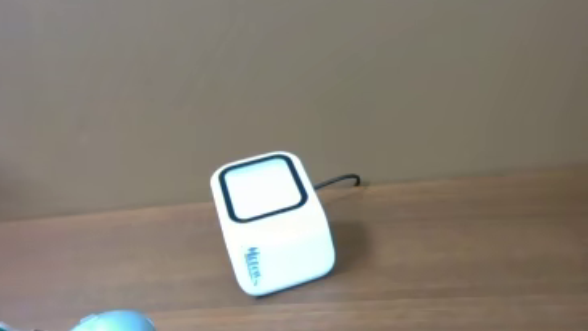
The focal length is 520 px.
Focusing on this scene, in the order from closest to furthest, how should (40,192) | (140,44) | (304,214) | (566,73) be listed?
(304,214) → (566,73) → (140,44) → (40,192)

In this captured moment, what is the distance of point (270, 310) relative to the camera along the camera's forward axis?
438 millimetres

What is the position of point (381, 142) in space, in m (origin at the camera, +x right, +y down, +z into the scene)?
(0.104, -0.027, 0.605)

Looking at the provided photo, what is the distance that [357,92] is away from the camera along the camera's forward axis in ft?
1.933

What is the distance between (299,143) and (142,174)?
21.6cm

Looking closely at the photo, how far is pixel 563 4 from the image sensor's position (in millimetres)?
499

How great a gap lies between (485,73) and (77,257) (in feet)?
1.630

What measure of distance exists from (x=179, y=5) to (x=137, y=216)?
269 mm

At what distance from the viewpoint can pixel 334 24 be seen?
56.6cm

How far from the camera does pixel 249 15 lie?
0.586 m

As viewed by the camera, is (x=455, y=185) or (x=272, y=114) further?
(x=272, y=114)

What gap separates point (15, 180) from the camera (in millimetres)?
756

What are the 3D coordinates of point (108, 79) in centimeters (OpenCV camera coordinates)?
(-21.3, -9.9, 65.9)

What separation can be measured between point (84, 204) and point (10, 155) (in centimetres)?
10.9

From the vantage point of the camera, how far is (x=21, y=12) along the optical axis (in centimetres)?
65.3

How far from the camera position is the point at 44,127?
2.327 feet

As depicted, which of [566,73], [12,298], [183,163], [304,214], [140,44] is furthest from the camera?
[183,163]

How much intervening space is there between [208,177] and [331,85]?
0.203m

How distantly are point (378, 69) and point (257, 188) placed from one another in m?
0.194

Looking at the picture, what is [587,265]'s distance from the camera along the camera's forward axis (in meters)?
0.387

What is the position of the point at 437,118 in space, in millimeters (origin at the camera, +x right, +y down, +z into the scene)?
(163, -54, 577)

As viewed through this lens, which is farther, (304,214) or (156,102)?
(156,102)

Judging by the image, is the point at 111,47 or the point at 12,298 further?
the point at 111,47
